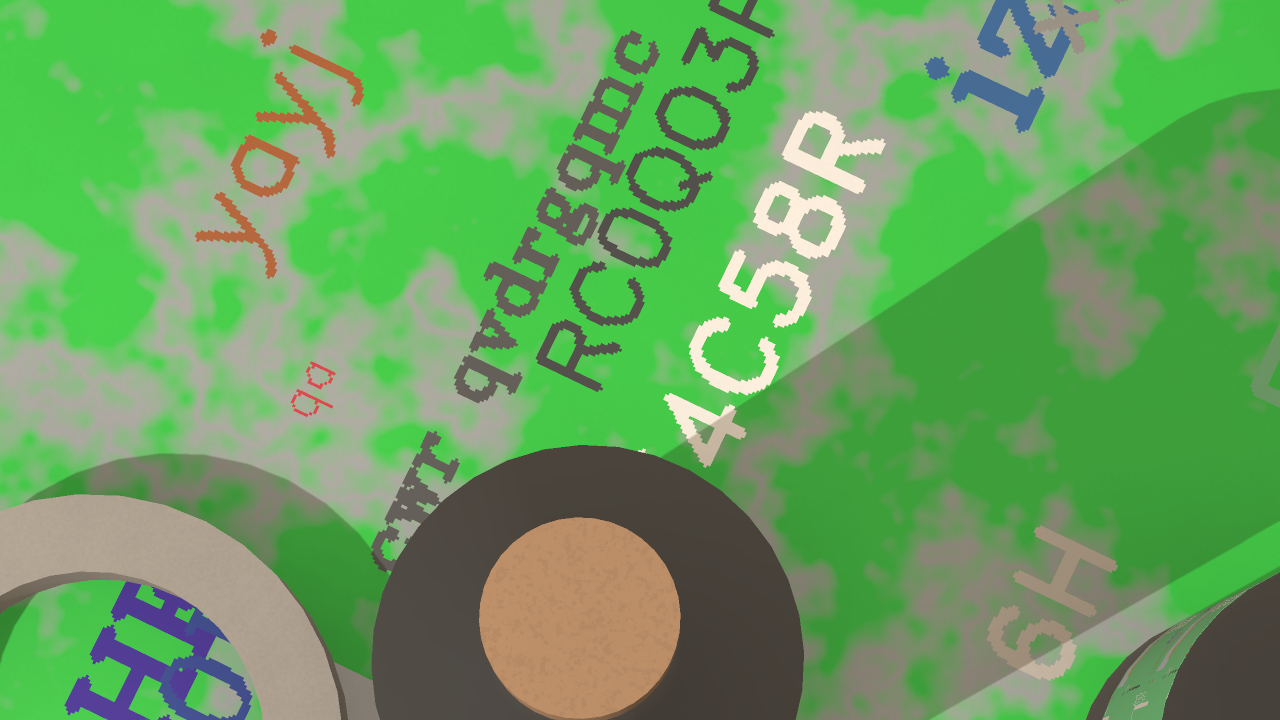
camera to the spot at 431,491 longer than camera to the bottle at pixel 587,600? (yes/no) Yes
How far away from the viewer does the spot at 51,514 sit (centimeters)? 91.7
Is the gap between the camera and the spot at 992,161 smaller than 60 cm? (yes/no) No
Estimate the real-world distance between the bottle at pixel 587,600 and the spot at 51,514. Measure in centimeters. 30.3
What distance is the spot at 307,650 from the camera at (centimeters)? 91.4
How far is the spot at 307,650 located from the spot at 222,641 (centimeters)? 3.2
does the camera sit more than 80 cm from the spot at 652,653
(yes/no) No
